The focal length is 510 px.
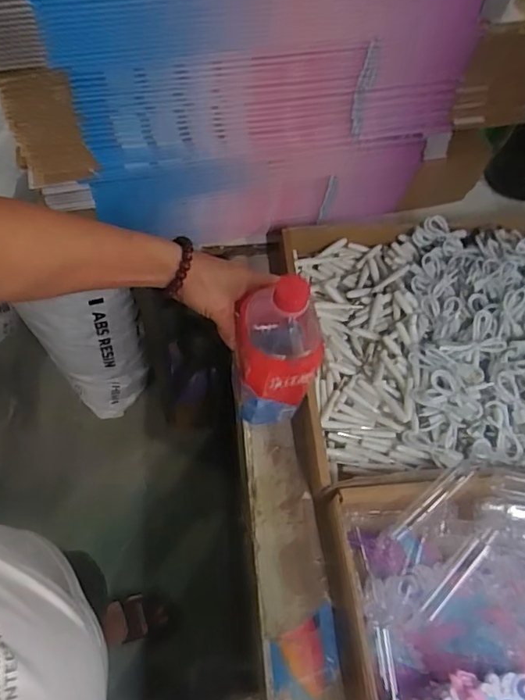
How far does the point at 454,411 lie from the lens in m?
0.59

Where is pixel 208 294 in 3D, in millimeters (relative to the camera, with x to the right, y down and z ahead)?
(-54, -51, 499)

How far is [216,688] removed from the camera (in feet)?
3.40

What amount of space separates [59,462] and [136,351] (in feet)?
1.28

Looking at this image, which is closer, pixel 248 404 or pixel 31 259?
pixel 31 259

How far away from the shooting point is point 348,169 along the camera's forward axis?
686mm

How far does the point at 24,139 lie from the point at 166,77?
0.519 ft

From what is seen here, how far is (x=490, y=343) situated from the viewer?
0.62 meters

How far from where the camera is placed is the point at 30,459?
4.149 feet

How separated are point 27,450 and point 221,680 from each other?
0.74 metres

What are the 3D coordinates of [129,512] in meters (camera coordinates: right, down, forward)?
(-0.329, 0.404, 1.199)

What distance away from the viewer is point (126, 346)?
1146 mm

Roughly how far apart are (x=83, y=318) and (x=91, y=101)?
0.57m

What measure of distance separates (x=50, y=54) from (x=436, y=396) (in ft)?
1.71

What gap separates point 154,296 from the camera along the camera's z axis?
95.8 centimetres

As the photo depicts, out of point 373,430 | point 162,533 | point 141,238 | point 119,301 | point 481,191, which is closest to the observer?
point 141,238

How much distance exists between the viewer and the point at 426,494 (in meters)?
0.54

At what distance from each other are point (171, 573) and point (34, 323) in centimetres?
64.6

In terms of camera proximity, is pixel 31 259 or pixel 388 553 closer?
pixel 31 259

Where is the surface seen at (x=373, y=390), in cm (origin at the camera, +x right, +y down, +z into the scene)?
(13.0, 5.1, 62.2)

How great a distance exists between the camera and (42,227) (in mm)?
388

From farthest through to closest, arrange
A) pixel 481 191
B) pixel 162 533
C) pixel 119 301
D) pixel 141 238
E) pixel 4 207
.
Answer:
pixel 162 533, pixel 119 301, pixel 481 191, pixel 141 238, pixel 4 207

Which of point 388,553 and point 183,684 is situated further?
point 183,684
